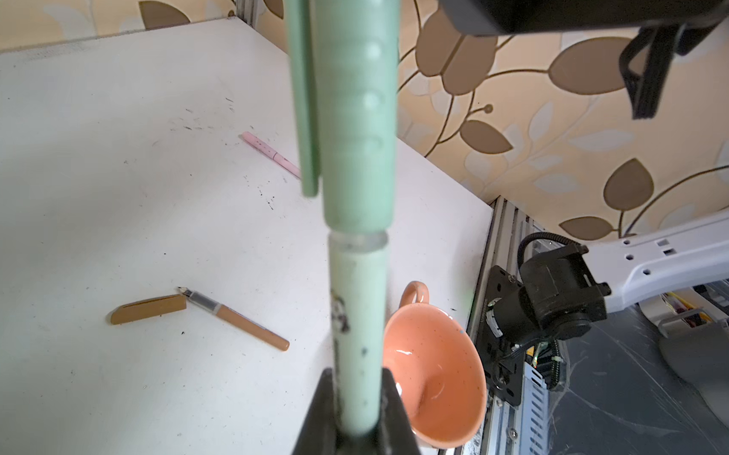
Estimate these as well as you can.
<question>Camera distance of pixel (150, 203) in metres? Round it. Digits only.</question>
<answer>0.33</answer>
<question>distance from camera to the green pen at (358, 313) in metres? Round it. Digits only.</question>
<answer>0.05</answer>
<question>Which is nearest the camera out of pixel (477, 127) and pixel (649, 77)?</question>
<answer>pixel (649, 77)</answer>
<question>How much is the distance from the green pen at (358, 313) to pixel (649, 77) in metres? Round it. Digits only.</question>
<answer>0.15</answer>
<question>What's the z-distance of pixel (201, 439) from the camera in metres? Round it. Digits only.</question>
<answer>0.24</answer>
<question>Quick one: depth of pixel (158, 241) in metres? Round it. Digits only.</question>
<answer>0.31</answer>
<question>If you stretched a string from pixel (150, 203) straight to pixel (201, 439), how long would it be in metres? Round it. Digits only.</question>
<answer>0.24</answer>
